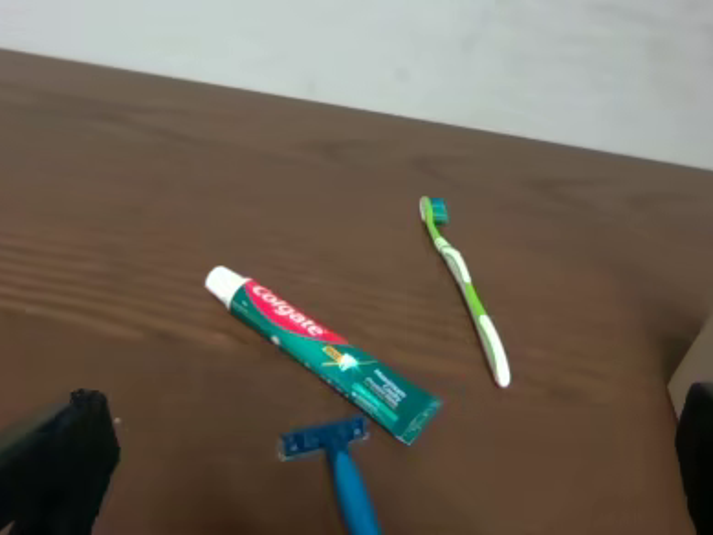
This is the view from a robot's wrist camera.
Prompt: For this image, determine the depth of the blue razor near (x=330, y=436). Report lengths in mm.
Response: Approximately 281mm.

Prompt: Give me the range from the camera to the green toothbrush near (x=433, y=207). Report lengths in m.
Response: Approximately 0.453m.

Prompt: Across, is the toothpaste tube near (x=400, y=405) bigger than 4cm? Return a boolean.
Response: False

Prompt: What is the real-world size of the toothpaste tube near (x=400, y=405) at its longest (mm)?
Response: Approximately 145mm.

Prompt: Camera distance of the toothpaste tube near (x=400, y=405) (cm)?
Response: Approximately 29.2cm.

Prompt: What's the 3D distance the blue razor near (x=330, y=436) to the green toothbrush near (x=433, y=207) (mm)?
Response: Approximately 213mm.

